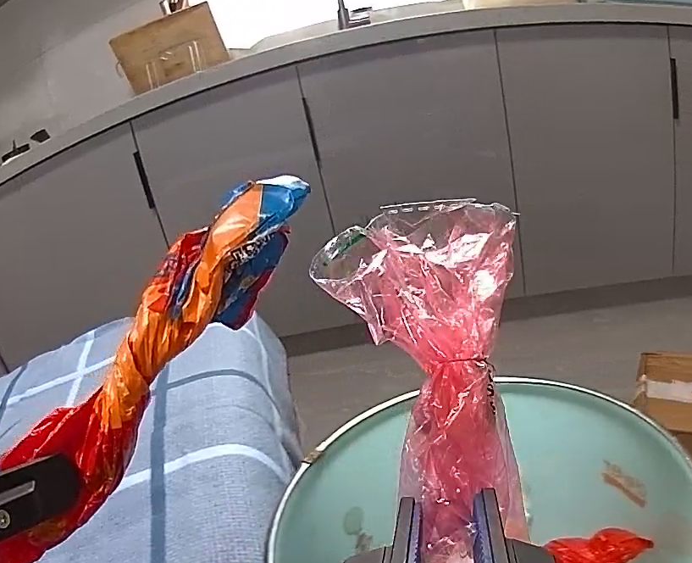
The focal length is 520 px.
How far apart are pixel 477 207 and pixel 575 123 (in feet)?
3.443

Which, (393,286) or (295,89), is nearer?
(393,286)

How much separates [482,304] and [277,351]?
0.437m

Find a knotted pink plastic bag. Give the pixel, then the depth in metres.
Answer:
(447, 340), 0.143 metres

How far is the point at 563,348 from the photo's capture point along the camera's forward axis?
3.739 feet

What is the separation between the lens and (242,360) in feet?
1.427

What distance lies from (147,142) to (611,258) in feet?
3.789

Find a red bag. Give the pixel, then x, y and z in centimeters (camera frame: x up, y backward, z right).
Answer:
(595, 556), at (-15.1, -23.8, 13.7)

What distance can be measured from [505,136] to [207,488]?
3.323 ft

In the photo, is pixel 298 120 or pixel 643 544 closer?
pixel 643 544

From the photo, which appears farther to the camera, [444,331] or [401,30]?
[401,30]

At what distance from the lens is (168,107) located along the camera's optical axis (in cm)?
113.6

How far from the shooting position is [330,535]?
0.275 m

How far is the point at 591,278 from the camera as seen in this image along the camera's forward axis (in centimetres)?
119.6

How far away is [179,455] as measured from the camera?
312mm

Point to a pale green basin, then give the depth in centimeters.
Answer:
(689, 493), 19.3 centimeters

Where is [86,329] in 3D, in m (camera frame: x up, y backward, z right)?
(-0.106, -1.407, -0.768)

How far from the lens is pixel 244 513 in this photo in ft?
0.839

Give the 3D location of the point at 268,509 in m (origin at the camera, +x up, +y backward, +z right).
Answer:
(-0.124, -0.270, -0.047)

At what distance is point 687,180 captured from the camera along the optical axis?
1.054m

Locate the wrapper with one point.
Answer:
(176, 323)
